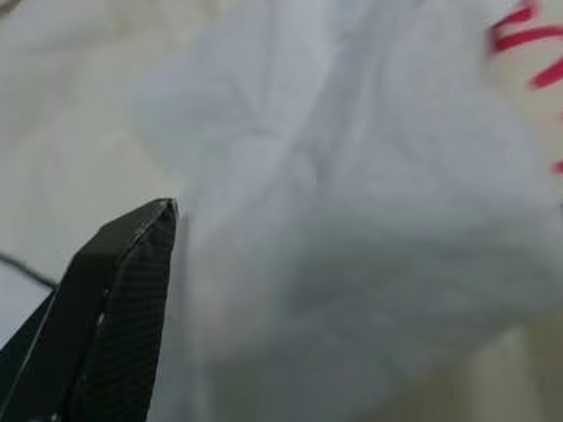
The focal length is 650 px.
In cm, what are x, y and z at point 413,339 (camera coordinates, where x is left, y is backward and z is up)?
(-2.2, -11.0, -2.2)

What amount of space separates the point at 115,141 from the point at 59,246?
2.9cm

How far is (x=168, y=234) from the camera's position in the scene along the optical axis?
0.103m

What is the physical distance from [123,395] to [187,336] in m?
0.031

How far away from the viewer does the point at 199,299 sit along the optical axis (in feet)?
0.374

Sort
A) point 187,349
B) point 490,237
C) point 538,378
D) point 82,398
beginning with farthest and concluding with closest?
point 538,378 → point 187,349 → point 490,237 → point 82,398

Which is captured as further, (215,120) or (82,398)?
(215,120)

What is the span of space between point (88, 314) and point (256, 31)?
83 mm

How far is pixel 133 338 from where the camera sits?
0.288 ft

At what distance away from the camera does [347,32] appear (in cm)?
12.1

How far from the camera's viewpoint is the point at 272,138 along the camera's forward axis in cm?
11.7

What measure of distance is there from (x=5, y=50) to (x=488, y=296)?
132 millimetres

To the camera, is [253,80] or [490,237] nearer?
[490,237]

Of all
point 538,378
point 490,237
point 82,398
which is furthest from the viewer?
point 538,378

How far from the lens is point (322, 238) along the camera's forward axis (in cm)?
9.8

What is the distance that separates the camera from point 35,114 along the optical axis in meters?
0.159

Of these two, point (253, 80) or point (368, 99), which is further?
point (253, 80)

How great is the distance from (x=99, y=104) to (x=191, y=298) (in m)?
0.069

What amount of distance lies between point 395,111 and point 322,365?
0.044 metres

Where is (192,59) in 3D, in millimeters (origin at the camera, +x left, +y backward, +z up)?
(21, -147, 35)

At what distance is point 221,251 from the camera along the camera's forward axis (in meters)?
0.111

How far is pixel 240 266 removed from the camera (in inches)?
4.21

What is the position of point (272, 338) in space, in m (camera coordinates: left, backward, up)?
(0.001, -0.105, -0.020)
